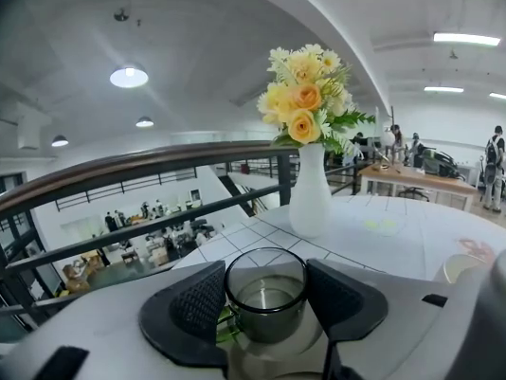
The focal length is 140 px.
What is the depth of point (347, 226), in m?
0.334
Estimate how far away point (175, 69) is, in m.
2.467
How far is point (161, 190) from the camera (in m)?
4.493
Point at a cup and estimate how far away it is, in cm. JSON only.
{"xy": [266, 280], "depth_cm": 9.0}
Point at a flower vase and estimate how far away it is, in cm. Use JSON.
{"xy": [311, 194], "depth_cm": 27.9}
